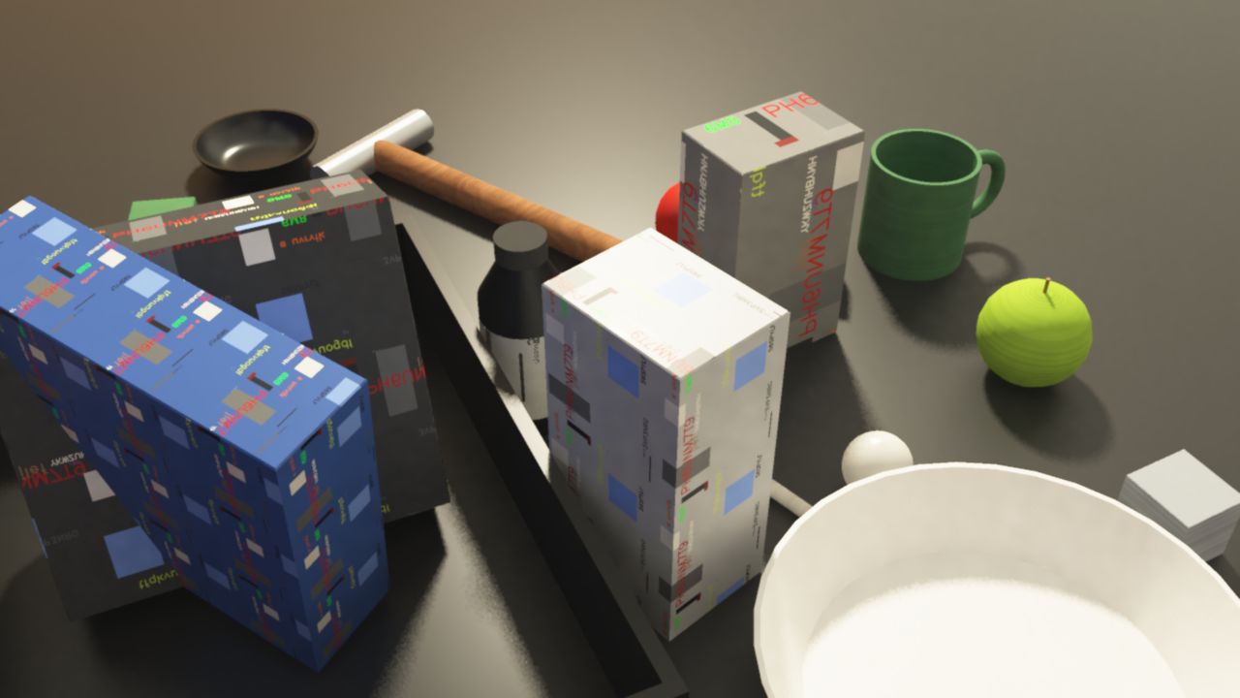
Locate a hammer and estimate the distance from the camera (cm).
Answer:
(456, 185), 92.9 cm

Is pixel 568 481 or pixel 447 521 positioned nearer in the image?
pixel 568 481

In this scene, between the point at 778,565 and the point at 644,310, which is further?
the point at 778,565

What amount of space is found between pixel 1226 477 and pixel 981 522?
6.63 inches

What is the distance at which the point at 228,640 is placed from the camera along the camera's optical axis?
633 mm

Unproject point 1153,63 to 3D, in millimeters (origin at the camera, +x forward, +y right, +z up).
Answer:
(1134, 486, 260)

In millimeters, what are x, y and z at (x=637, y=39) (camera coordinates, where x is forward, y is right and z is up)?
(1170, 17, 291)

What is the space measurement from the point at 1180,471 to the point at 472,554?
385mm

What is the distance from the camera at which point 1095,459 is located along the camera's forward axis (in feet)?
2.424

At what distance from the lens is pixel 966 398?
2.559ft

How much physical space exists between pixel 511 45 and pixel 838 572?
2.232 feet

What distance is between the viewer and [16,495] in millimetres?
710

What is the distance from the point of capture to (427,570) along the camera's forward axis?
2.192 ft

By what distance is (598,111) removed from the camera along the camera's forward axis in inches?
41.88

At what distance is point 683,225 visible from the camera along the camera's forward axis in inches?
30.36

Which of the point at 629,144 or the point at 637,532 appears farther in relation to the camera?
the point at 629,144

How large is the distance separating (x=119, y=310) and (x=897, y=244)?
52.5 centimetres

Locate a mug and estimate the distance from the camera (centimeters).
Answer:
(920, 212), 84.0 centimeters

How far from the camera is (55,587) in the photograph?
2.161 feet
